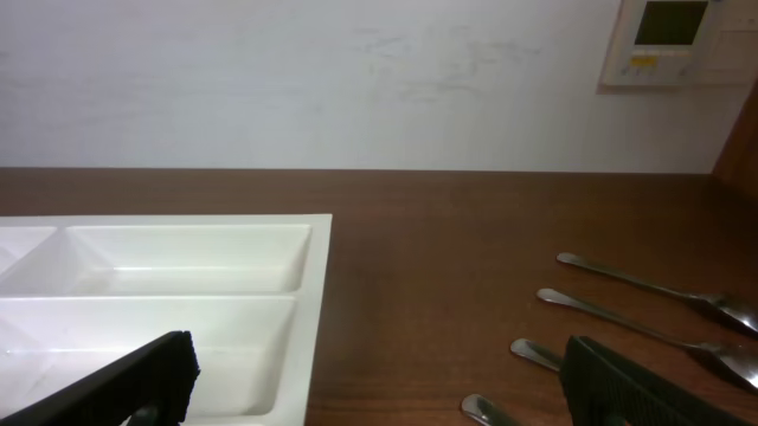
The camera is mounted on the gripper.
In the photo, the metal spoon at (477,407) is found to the right of the gripper.
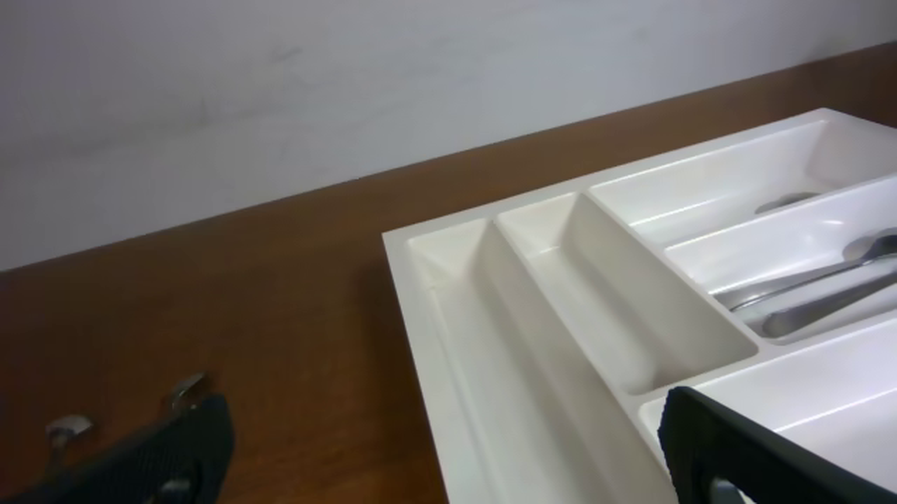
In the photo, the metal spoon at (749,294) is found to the right of the gripper.
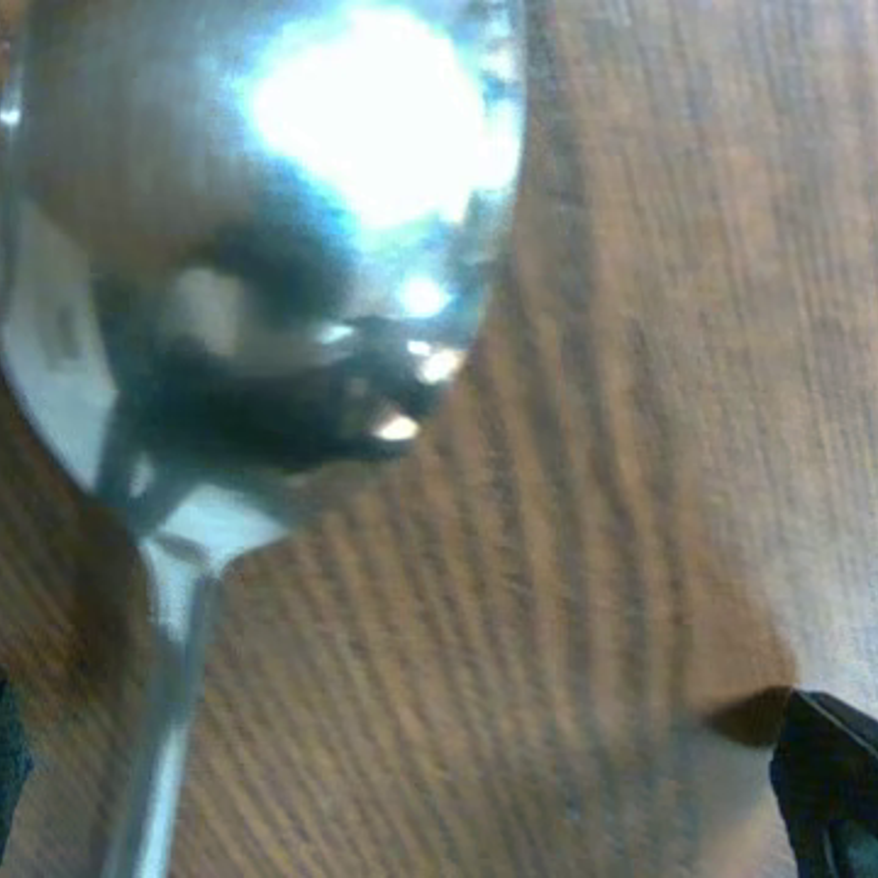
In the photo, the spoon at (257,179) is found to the left of the gripper.
